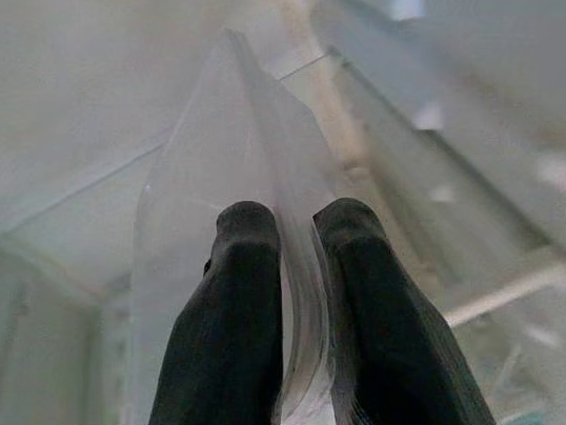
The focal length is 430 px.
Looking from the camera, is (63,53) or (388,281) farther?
(63,53)

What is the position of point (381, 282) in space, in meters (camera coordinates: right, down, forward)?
(0.016, 0.011, 0.068)

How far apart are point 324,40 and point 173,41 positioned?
0.101m

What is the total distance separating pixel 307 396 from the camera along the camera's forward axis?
0.080 metres

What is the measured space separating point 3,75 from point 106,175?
98 mm

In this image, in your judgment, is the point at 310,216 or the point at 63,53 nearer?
the point at 310,216

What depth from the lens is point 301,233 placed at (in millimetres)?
91

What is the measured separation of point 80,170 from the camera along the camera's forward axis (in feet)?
1.065

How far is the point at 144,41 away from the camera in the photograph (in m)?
0.277

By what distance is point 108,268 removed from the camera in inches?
15.83

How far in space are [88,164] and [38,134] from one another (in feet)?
0.134

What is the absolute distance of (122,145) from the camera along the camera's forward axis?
31.9 centimetres

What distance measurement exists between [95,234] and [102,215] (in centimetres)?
2.3

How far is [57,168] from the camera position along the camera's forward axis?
1.044ft

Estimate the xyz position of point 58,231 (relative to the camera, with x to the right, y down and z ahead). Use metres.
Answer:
(-0.192, 0.017, 0.356)

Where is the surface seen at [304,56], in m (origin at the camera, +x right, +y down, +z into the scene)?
(0.016, -0.114, 0.307)

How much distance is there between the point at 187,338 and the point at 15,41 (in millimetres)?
279

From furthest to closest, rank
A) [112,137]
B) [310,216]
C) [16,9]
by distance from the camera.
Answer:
[112,137]
[16,9]
[310,216]

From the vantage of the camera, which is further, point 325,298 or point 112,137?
point 112,137

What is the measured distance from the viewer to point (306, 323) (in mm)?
80

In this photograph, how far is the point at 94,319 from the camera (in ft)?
1.338

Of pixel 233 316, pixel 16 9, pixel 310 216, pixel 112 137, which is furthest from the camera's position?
pixel 112 137
